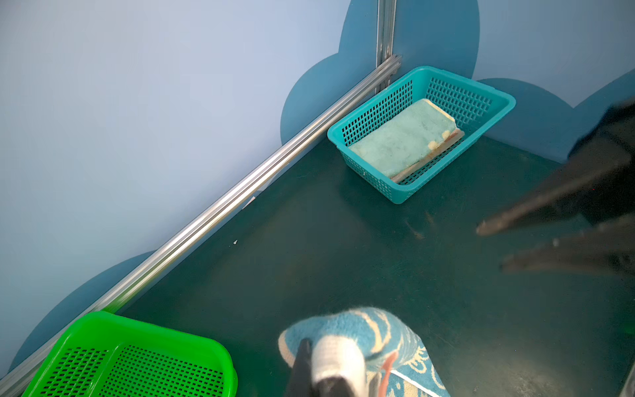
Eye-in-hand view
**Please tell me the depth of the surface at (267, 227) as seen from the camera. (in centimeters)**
It's roughly 55.6 centimeters from the lens.

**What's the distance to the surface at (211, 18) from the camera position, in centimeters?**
Somewhere near 36.5 centimeters.

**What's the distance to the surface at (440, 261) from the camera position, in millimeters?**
Looks like 445 millimeters.

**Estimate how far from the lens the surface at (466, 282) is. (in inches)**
I'd say 16.4 inches.

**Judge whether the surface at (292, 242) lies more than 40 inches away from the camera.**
no

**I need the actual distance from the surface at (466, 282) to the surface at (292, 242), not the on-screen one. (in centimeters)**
Close to 35.9 centimeters.

